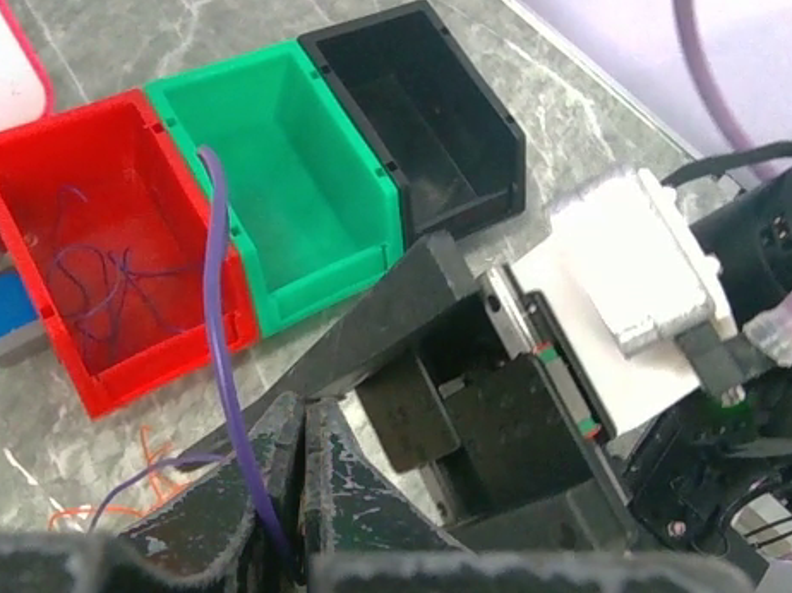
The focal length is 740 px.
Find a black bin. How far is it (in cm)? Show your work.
Position in the image: (434, 122)
Edges: (373, 15), (486, 227)
Size in pixels = √((486 − 373)² + (227 − 15)²) = 240 px
Physical size ≈ 18.4 cm
Distance from the camera = focal length × physical size ÷ size in pixels = 740 × 18.4 ÷ 240 = 56.7 cm
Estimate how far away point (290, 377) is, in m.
0.246
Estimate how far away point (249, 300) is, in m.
0.478
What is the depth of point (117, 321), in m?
0.505
